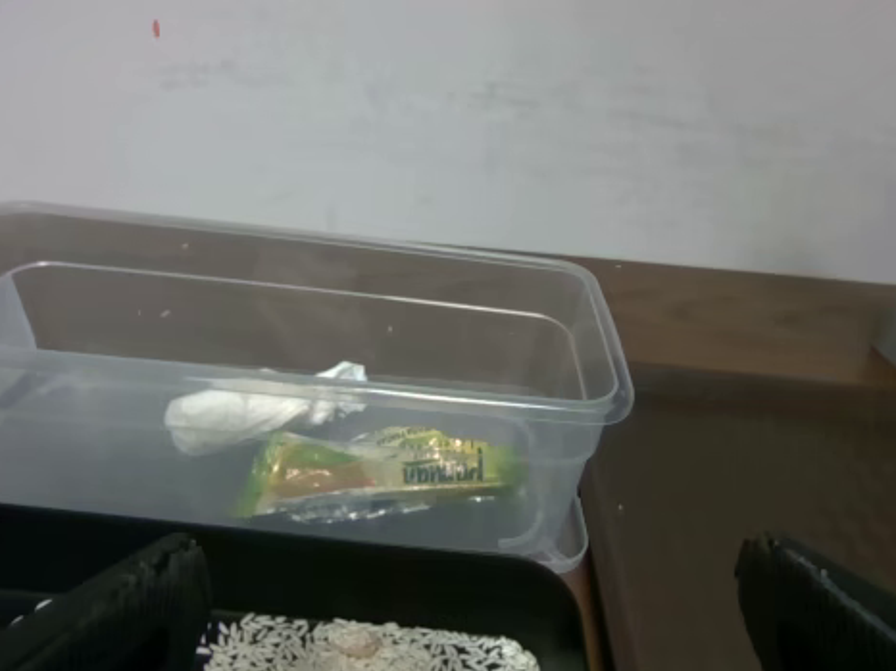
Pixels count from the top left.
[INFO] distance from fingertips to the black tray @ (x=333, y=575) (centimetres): 17.5
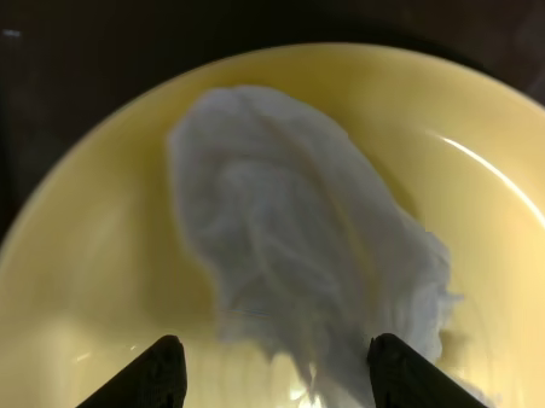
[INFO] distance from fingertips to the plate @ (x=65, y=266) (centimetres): 5.8
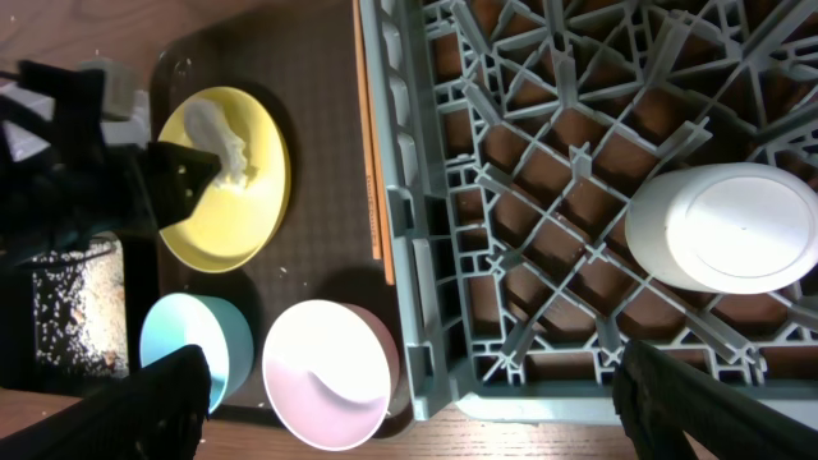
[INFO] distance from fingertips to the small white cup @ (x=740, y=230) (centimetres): 16.9
